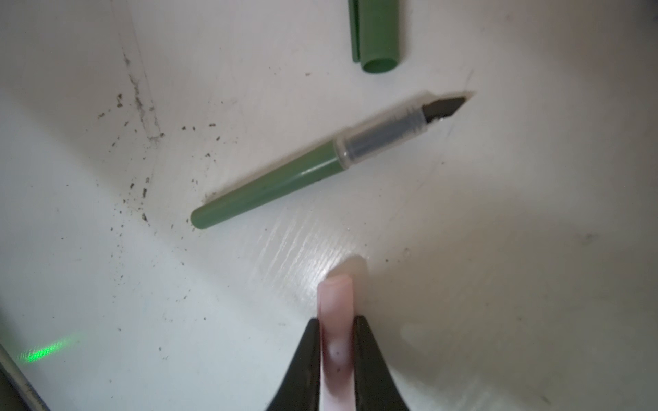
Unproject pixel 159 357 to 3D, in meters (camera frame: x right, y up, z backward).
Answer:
(-0.109, -0.091, -0.140)

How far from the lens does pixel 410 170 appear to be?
0.272ft

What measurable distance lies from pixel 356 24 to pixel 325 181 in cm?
5.2

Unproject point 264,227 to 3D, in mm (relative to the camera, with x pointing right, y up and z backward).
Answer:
(-33, -12, -105)

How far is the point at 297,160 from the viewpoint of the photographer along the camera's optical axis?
86mm

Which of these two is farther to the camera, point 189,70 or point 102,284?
point 102,284

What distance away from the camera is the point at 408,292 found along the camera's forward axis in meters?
0.089

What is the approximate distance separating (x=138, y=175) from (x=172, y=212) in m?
0.031

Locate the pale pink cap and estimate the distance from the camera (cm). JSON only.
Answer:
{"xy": [336, 299], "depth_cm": 9.1}

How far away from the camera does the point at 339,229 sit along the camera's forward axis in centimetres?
9.4

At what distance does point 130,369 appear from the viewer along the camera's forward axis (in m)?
0.152

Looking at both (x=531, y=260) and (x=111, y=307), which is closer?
(x=531, y=260)

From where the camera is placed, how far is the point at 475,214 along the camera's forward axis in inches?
3.08

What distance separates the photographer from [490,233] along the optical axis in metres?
0.078

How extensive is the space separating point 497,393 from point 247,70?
15.3 cm

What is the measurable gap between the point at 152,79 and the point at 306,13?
8.9 centimetres

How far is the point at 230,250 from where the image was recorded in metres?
0.113

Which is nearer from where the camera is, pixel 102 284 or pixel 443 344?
pixel 443 344
